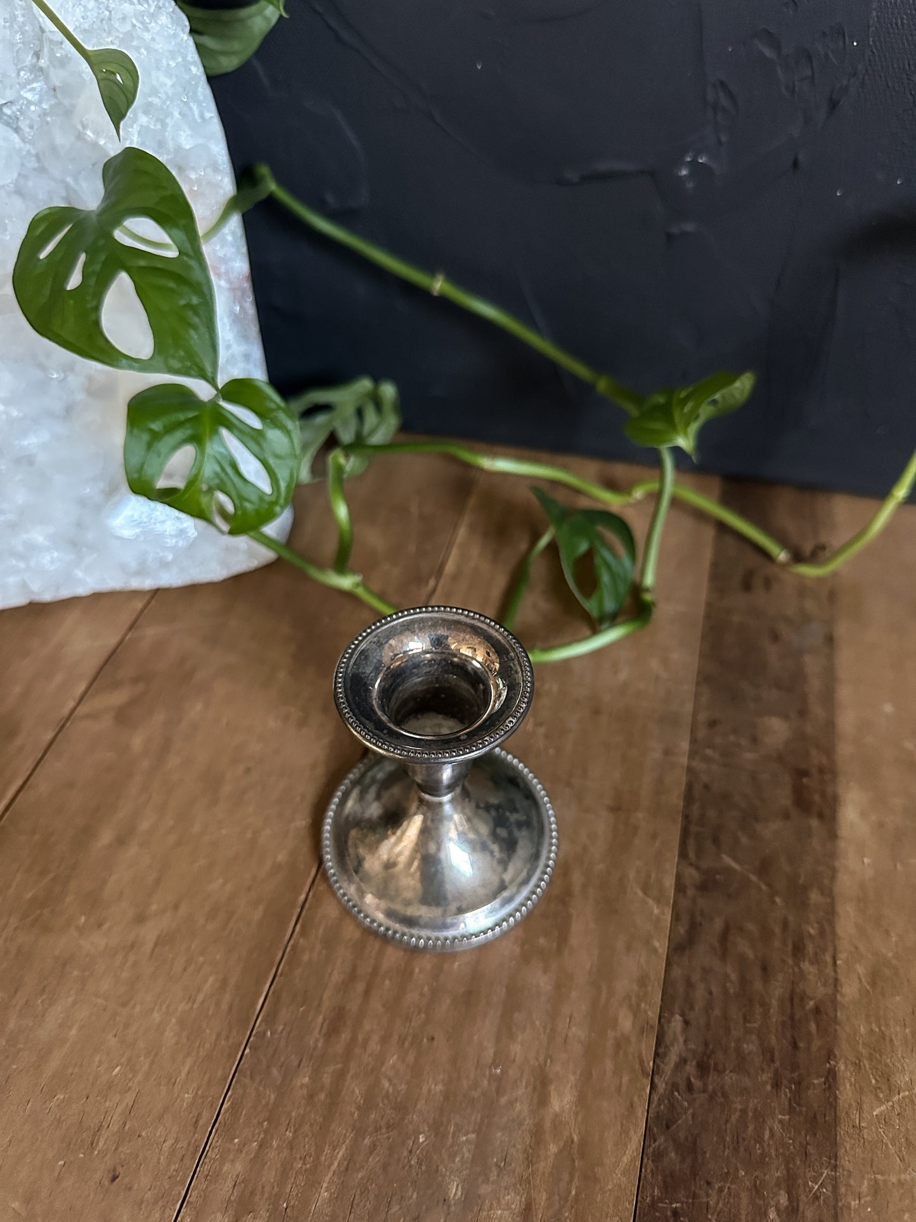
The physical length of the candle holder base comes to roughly 82 millimetres.
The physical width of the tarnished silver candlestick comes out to 69 millimetres.
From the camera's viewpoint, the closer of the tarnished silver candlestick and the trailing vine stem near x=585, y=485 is the tarnished silver candlestick.
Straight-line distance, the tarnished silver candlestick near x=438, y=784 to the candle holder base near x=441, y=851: 27 millimetres.
